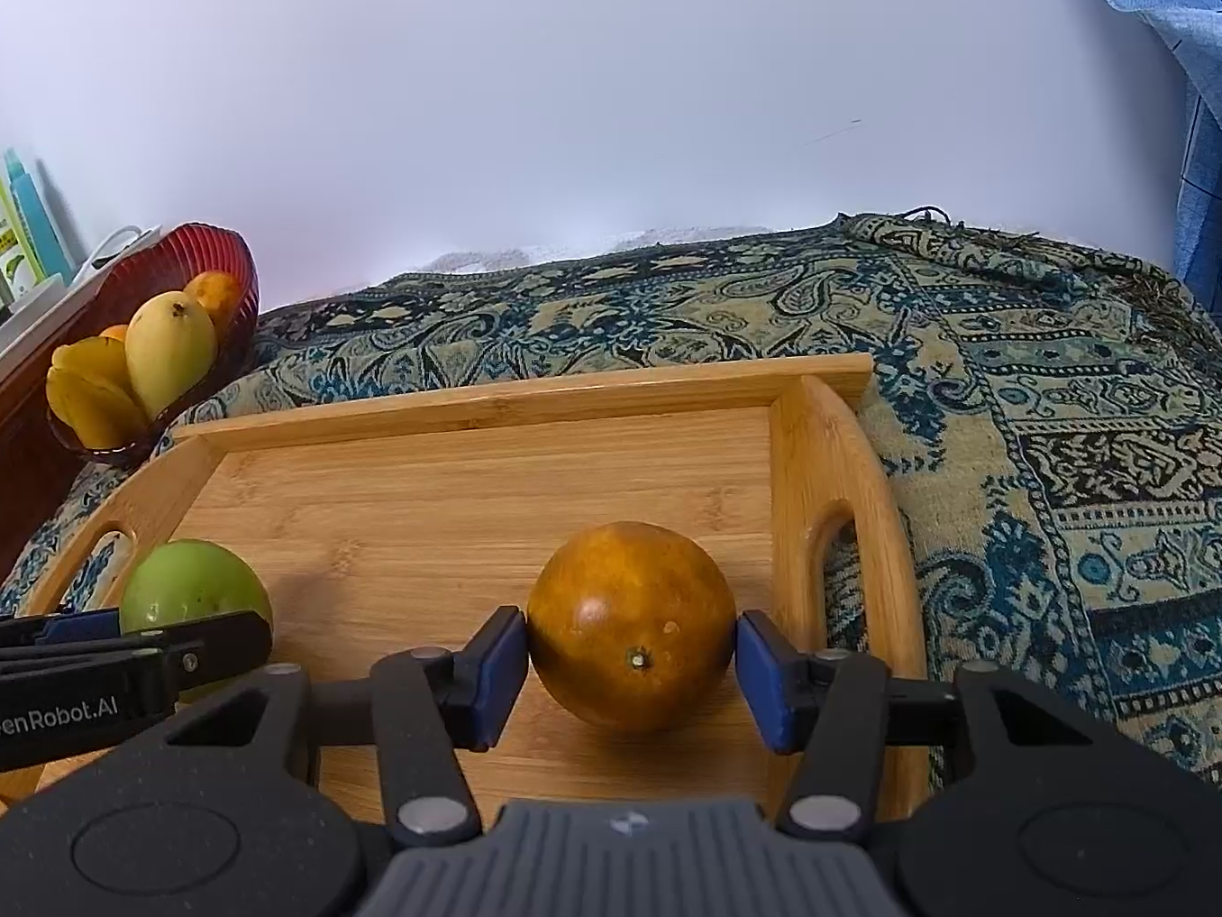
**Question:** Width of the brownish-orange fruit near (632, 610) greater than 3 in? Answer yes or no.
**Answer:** No

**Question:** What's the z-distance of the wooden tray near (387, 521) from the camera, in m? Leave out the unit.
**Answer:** 0.267

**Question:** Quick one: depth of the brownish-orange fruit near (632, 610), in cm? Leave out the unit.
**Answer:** 13.1

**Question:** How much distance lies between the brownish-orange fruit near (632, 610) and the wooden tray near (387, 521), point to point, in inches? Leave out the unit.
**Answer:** 6.7

